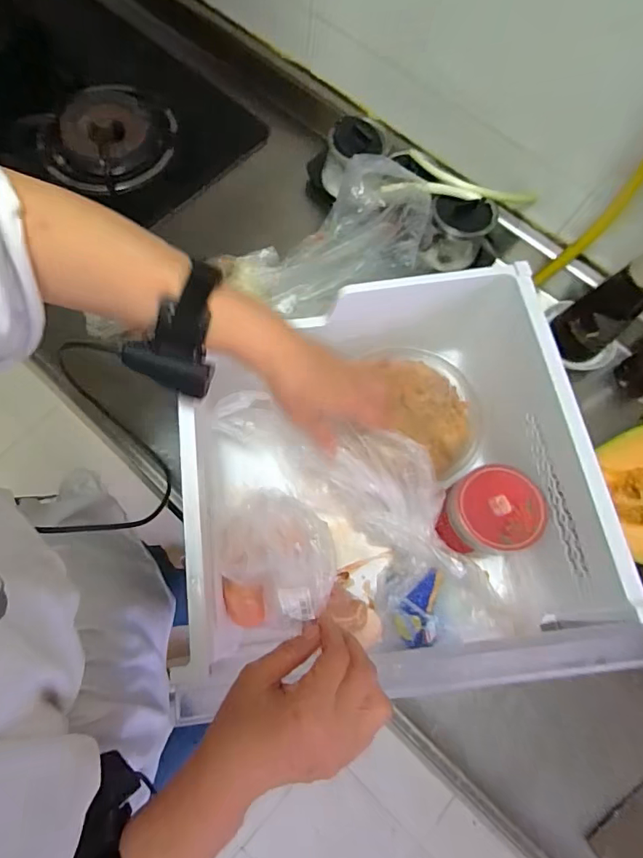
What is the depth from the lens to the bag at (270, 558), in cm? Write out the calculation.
Edge pixels: (275, 489), (275, 625)
Actual size across the view ≈ 13.4 cm
Size in the image = 625 - 489 = 136 px
Focal length ≈ 480 px
Depth = focal length · actual size / size in the image = 480 · 13.4 / 136 = 47.3 cm
